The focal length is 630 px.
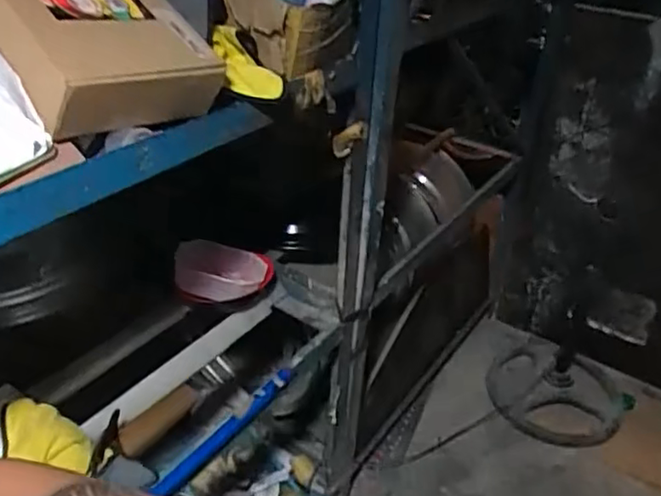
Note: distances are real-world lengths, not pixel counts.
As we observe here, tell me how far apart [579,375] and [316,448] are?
1.100 m

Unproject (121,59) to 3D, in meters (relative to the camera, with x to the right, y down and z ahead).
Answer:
(-0.213, -0.191, 0.633)

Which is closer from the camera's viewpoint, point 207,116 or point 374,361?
point 207,116

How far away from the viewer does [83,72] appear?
1.951 feet

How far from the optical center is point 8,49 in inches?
24.96

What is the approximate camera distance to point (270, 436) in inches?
66.90

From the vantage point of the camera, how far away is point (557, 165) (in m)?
2.012

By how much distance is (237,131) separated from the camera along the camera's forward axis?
0.816m

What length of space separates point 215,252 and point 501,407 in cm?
118.7

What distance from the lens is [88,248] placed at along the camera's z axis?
147.3cm

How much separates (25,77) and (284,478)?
129.2 centimetres

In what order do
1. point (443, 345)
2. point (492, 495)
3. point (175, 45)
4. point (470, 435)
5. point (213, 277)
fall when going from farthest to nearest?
point (443, 345), point (470, 435), point (492, 495), point (213, 277), point (175, 45)

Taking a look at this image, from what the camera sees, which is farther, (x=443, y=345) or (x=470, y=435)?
(x=443, y=345)

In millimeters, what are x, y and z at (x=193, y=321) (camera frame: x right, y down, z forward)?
(-293, 156, 1355)

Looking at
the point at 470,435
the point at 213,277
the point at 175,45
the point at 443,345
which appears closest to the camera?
the point at 175,45

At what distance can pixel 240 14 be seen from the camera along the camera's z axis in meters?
0.949

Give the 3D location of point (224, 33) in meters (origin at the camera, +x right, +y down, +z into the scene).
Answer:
(-0.154, -0.310, 0.902)

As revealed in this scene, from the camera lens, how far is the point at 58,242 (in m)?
1.439

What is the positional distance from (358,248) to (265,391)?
1.191 ft

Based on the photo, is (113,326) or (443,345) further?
(443,345)

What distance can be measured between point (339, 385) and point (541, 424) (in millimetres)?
953

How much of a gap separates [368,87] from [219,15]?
265 mm

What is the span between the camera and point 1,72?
0.640m
